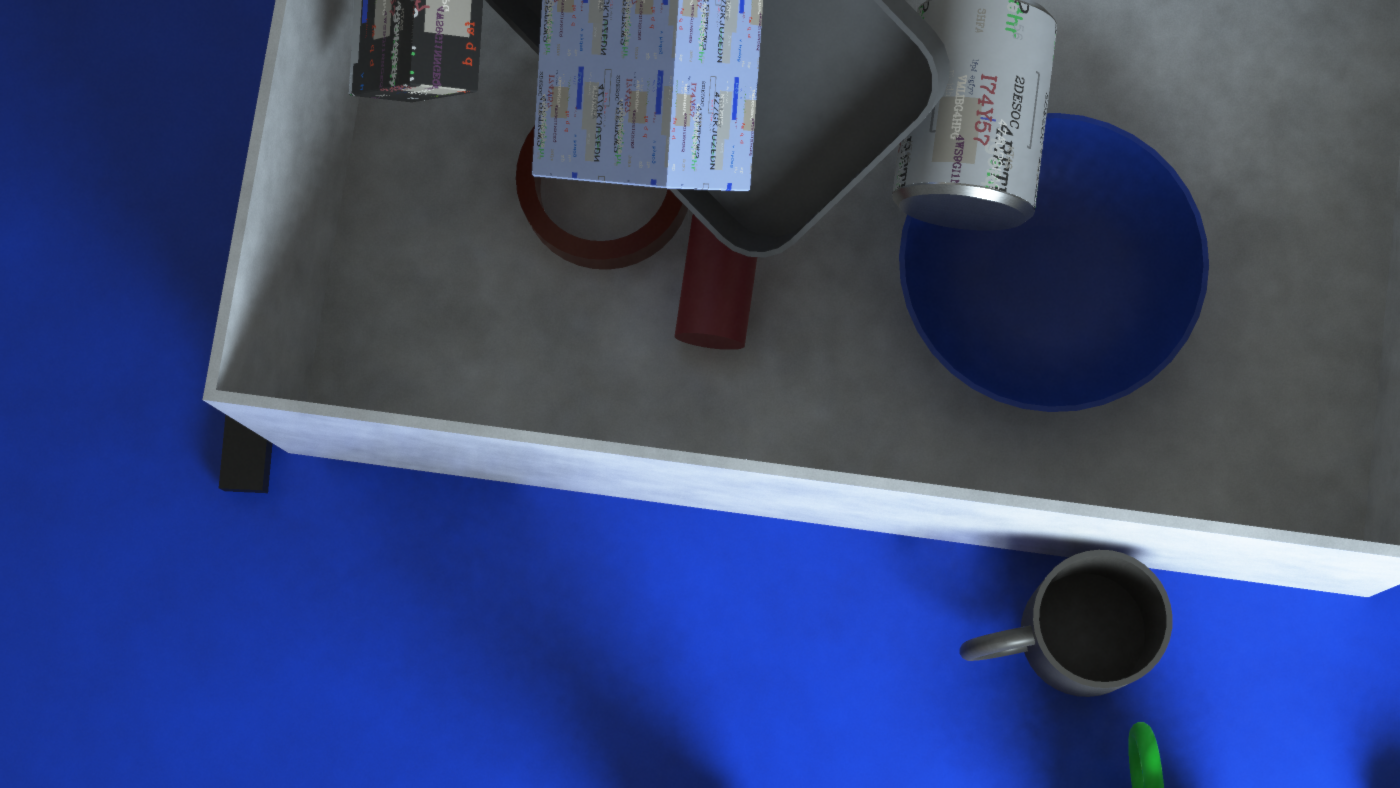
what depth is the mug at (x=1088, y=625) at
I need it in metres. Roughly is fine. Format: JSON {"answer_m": 1.2}
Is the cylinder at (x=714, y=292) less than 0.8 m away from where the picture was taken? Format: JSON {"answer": false}
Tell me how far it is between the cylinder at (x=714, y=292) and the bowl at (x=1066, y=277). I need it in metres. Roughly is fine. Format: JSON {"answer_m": 0.2}
